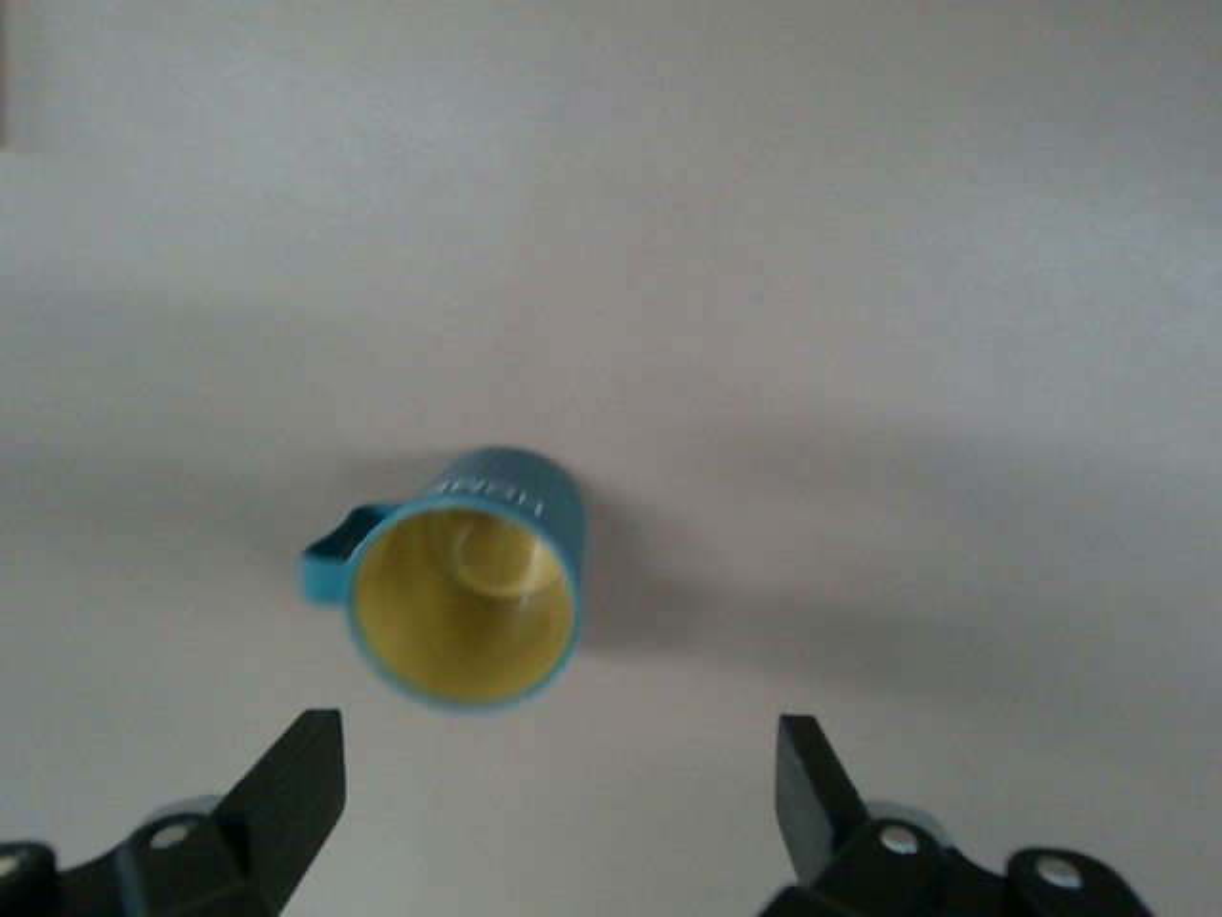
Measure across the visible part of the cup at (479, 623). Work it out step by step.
True size ≈ 8.6 cm
Opposite edges: (418, 495), (516, 700)
Apparent size = √((516 − 418)² + (700 − 495)²) = 227 px
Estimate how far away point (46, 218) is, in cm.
32.8
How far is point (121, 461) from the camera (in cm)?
35.4
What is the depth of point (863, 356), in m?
0.33
